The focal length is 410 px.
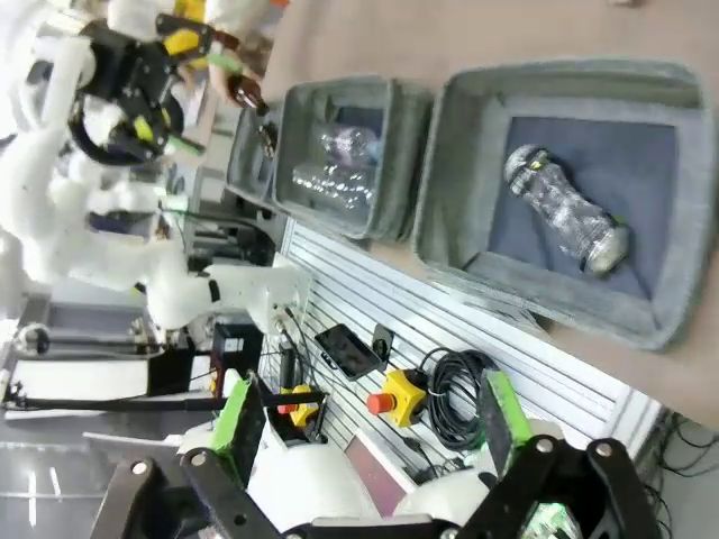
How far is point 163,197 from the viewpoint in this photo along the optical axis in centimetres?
228.8

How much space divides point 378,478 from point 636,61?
75.2cm

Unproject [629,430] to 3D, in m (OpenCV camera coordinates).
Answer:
(0.340, 0.192, 0.411)

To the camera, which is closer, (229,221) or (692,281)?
(692,281)

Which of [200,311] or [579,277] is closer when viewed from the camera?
[579,277]

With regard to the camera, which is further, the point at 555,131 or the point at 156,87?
the point at 555,131

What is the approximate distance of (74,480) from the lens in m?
2.310

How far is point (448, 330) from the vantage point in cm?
68.1

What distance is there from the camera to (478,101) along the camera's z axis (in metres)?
0.436

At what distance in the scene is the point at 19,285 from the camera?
13.366 feet

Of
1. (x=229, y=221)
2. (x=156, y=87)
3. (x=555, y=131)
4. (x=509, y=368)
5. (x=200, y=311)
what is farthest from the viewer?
(x=229, y=221)

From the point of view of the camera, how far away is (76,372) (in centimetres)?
337.5

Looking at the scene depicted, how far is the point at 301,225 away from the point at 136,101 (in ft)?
2.574

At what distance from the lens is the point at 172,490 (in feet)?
0.283

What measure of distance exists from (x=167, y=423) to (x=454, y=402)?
342.3cm

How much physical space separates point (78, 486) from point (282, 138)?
10.277ft

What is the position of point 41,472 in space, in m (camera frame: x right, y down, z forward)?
(-2.461, 1.497, 2.190)

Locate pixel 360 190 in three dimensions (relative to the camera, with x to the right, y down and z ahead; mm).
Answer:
(0, -121, 553)

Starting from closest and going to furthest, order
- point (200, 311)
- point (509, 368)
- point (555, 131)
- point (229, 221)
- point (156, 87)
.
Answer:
1. point (156, 87)
2. point (555, 131)
3. point (509, 368)
4. point (200, 311)
5. point (229, 221)

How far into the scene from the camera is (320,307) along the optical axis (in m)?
1.002

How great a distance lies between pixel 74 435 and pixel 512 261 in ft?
12.171

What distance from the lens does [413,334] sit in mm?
748

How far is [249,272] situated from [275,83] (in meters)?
0.513
